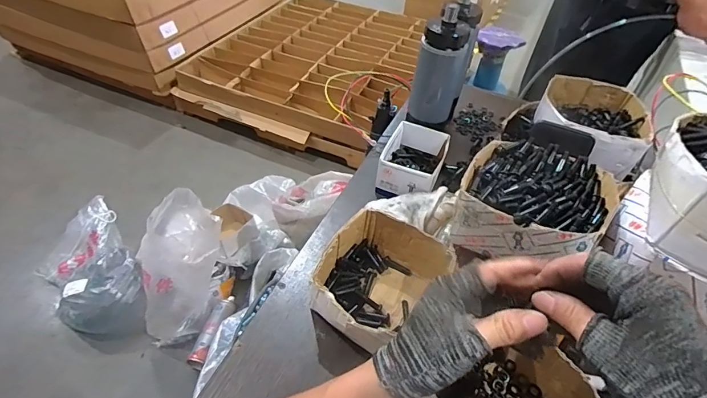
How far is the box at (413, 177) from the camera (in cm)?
65.2
